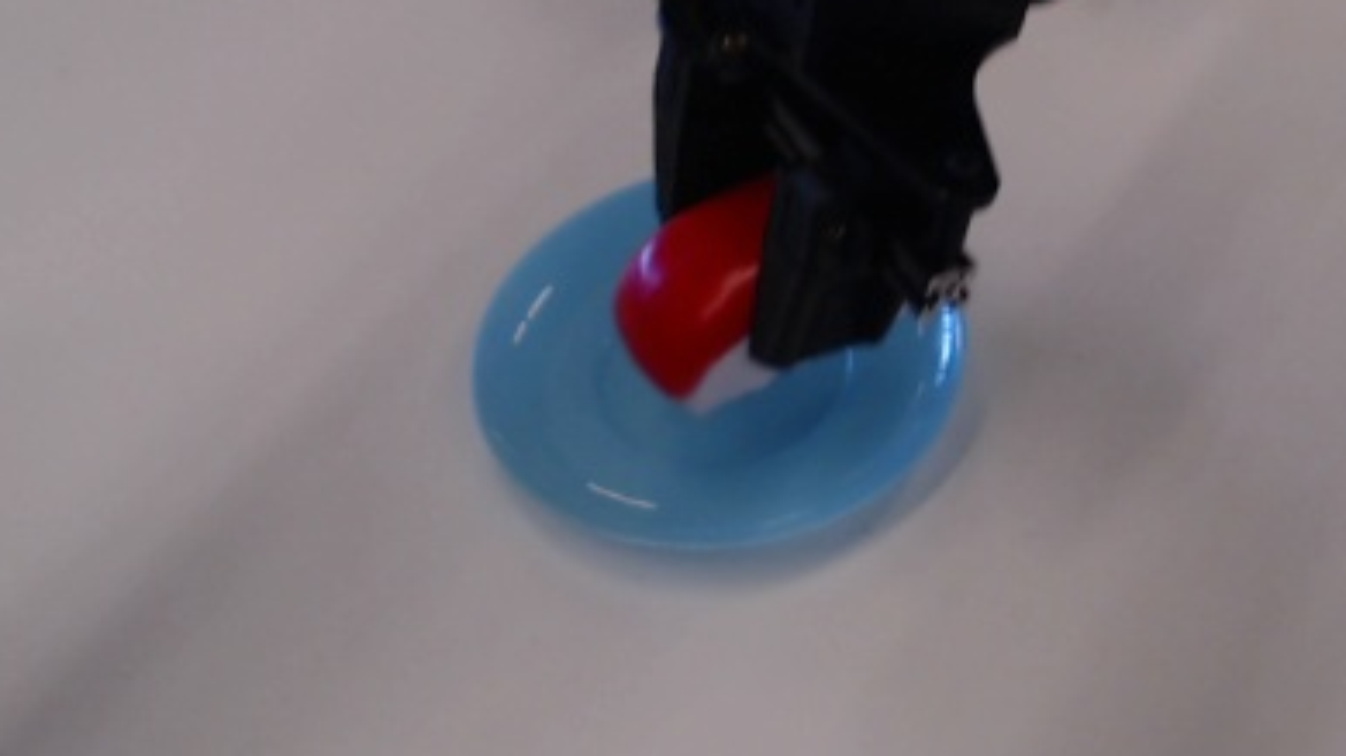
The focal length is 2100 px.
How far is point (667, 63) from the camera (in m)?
0.393
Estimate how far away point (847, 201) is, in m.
0.356
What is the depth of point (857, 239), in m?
0.364
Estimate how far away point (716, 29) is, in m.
0.389
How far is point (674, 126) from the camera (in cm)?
39.7
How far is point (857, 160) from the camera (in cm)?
35.9
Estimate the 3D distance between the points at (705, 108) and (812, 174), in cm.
4.4
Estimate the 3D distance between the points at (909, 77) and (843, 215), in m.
0.026
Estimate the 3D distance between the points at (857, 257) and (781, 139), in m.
0.029
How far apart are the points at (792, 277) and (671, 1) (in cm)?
6.0
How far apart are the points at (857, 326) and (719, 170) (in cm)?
4.2
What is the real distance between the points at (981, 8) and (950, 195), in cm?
4.5
